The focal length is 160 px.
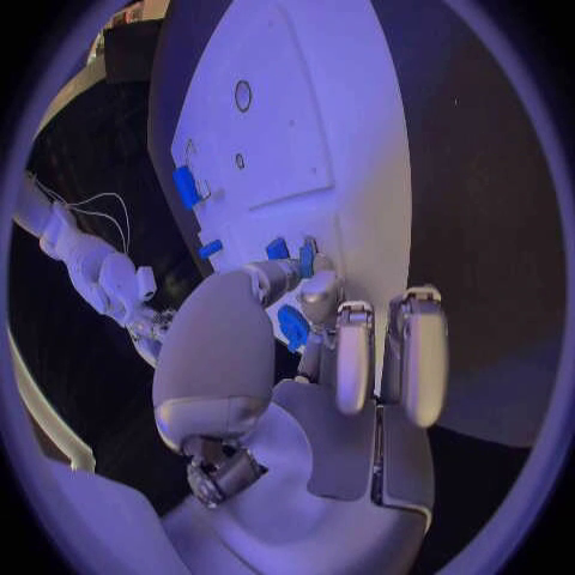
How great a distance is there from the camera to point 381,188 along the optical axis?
0.091 m

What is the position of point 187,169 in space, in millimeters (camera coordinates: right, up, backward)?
(-171, 157, -213)

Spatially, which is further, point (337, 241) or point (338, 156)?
point (337, 241)

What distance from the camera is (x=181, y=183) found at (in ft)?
0.706

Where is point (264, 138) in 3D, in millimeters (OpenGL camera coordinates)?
(-22, 101, -116)

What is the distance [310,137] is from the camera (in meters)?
0.096

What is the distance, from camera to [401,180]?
80 millimetres

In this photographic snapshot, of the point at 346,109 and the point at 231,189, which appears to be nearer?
the point at 346,109

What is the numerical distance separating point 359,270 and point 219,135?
18.6 centimetres

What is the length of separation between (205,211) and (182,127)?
126mm

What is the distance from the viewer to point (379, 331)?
15.0 cm

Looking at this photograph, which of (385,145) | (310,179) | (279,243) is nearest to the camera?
(385,145)

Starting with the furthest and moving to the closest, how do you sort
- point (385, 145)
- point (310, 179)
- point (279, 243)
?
point (279, 243), point (310, 179), point (385, 145)

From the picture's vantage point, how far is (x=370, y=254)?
0.391ft

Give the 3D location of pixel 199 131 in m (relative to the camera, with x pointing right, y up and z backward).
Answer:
(-0.120, 0.165, -0.158)

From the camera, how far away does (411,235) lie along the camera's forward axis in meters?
0.093

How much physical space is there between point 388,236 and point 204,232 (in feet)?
1.044

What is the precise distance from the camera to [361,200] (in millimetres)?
104

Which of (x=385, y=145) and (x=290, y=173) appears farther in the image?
(x=290, y=173)

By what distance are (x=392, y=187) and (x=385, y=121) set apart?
0.113 ft

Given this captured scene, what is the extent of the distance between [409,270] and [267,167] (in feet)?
0.447

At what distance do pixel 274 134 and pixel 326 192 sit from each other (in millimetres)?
57

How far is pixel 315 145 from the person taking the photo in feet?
0.321
